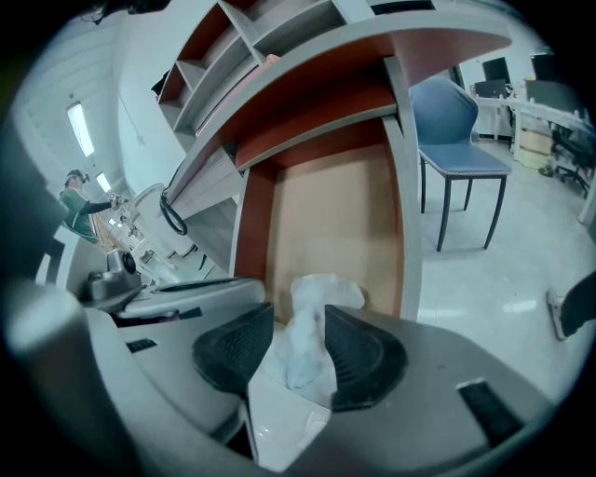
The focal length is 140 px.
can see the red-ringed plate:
No.
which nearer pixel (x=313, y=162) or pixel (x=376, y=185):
pixel (x=376, y=185)
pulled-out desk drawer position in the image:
(x=331, y=210)
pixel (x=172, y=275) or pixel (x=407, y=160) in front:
pixel (x=407, y=160)
